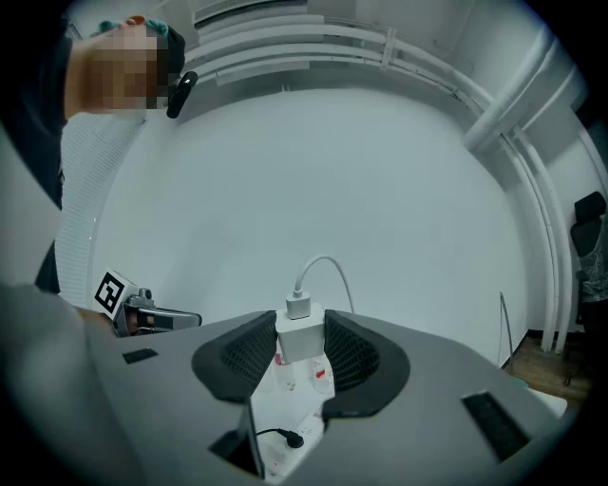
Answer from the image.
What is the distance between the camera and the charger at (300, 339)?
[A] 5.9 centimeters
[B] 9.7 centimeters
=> [B]
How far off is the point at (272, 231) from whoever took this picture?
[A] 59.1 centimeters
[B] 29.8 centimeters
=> [A]
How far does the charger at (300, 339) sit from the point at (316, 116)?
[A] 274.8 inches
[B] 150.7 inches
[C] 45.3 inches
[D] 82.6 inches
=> [C]
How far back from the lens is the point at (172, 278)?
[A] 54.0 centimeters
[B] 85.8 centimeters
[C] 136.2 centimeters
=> [A]
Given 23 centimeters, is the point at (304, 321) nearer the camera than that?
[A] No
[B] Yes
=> [B]
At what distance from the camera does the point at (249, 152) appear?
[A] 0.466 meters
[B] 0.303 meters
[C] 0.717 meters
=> [C]
